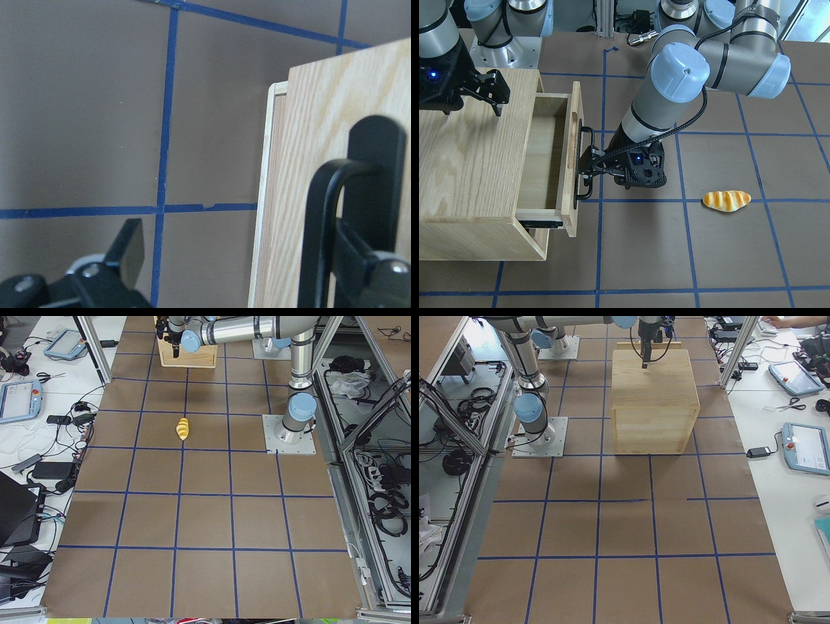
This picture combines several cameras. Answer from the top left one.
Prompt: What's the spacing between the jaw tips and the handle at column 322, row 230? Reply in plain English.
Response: Around 0.046 meters, I'd say.

